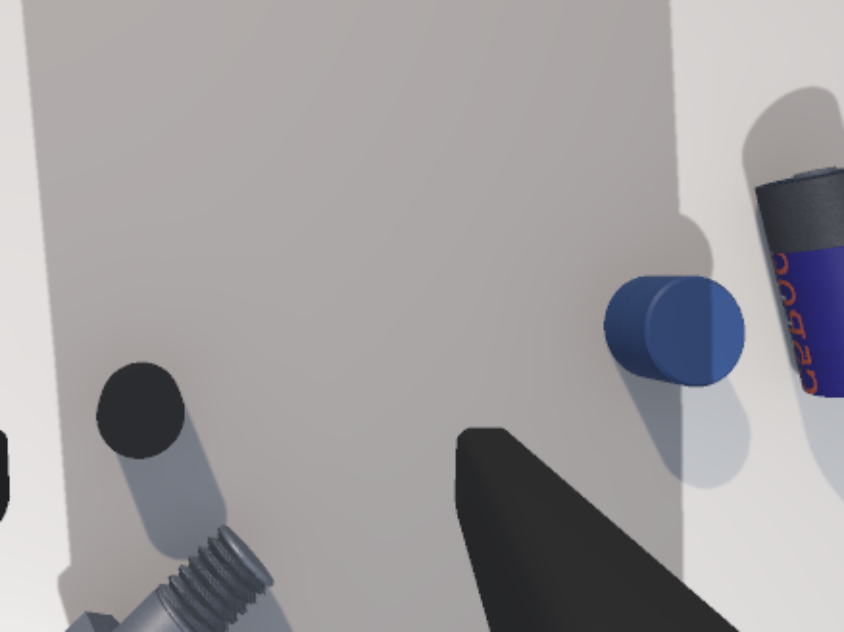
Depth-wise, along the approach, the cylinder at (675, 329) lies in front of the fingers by 11.9 cm.
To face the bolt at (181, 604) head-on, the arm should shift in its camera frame down.
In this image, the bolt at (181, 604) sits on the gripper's left.
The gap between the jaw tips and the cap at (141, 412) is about 10.1 cm.
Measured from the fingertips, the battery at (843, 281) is 20.0 cm away.
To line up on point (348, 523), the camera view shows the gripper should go down.
